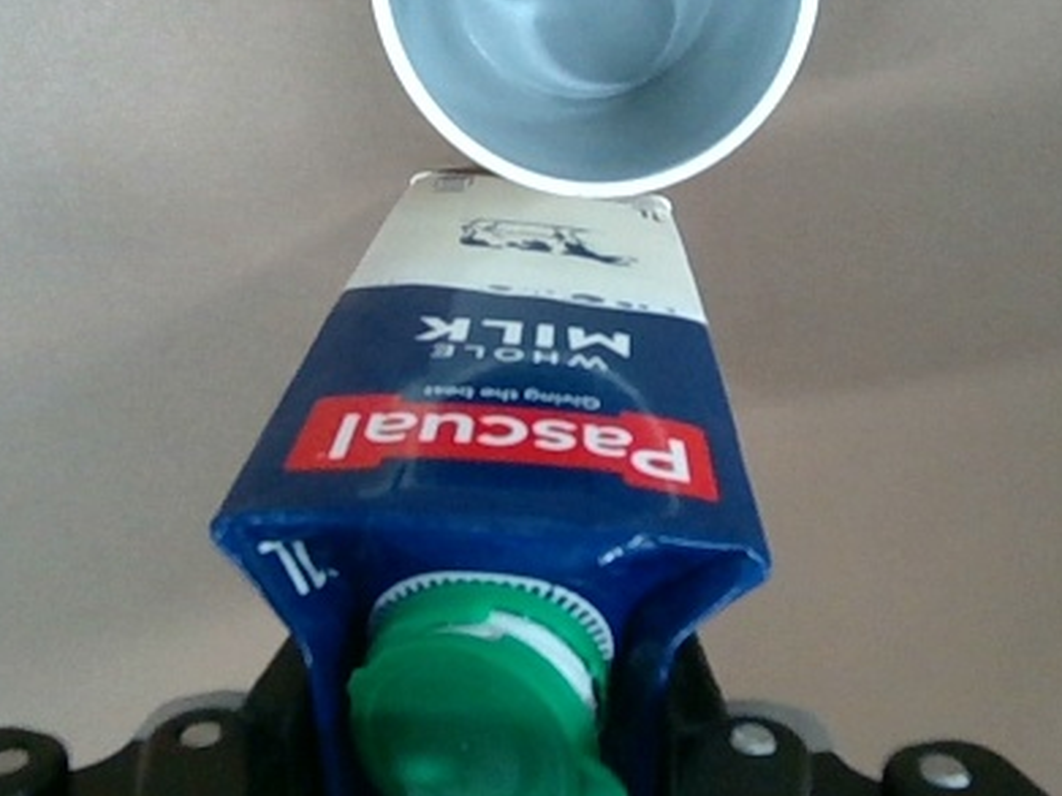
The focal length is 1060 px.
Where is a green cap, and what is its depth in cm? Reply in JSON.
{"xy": [482, 677], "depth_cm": 11.7}
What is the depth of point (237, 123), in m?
0.30
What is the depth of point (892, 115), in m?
0.30
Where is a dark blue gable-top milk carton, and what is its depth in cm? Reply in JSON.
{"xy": [487, 509], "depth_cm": 12.5}
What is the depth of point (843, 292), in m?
0.31
